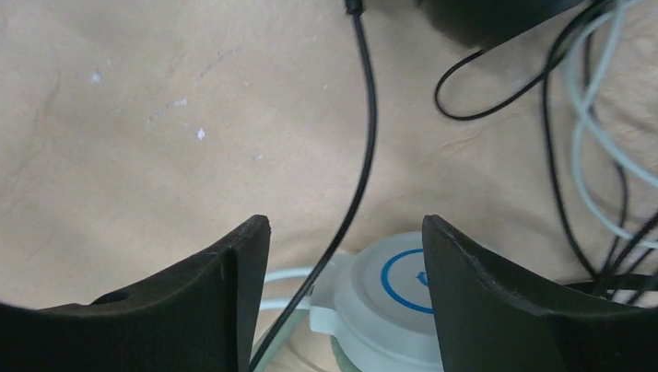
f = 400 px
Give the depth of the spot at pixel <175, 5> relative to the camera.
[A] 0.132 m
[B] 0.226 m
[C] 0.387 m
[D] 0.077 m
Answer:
[B]
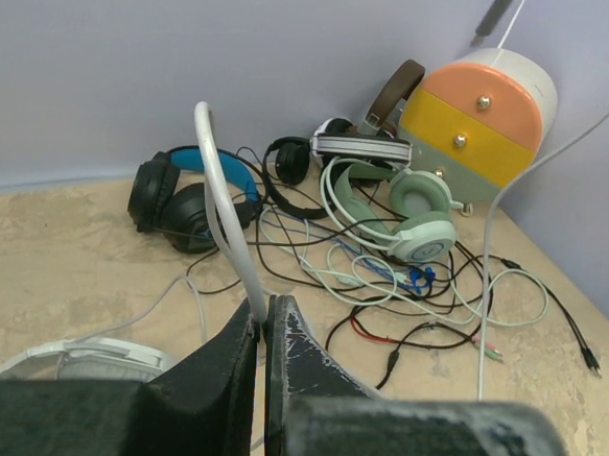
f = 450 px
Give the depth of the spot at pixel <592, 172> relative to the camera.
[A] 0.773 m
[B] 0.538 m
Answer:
[A]
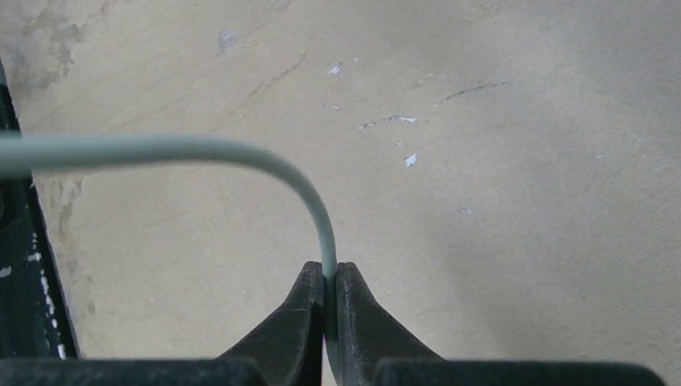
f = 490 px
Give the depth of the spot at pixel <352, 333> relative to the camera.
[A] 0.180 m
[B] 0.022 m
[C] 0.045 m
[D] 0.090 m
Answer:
[D]
